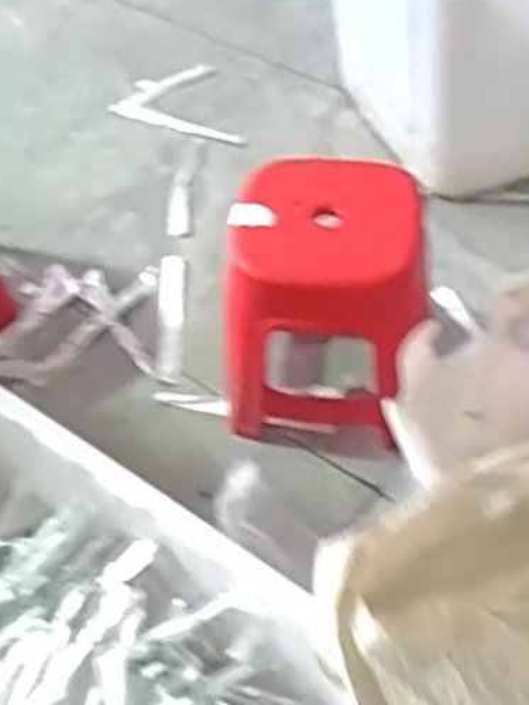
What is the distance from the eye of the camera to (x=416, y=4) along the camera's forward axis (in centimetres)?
135.0

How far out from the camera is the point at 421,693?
1.177 ft

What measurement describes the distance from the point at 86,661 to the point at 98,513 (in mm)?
158

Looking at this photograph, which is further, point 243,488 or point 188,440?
point 188,440

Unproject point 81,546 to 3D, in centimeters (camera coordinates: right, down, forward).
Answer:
(-18.1, 19.3, 86.1)

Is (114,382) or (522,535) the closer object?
(522,535)

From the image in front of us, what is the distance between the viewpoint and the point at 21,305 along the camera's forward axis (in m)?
1.520

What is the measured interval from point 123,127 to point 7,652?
1313 millimetres

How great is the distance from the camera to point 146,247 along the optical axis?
1619 mm

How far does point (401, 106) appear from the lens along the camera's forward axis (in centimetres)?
157.7

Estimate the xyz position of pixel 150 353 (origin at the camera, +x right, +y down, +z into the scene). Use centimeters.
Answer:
(-18.7, 0.2, 143.7)

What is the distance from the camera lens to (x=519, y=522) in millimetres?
455

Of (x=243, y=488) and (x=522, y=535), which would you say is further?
(x=243, y=488)

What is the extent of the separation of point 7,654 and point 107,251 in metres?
0.992

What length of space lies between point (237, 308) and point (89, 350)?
0.395 metres

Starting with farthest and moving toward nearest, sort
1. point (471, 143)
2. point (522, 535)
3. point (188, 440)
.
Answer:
point (471, 143) → point (188, 440) → point (522, 535)

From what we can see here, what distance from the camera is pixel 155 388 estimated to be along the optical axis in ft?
4.446

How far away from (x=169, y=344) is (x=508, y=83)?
71.8 centimetres

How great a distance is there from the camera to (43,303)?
4.887 ft

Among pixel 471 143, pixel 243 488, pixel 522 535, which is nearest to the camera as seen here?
pixel 522 535

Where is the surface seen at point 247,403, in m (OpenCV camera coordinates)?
(-0.023, 0.075, 1.240)

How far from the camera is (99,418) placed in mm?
1389

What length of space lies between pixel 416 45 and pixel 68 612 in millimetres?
1101
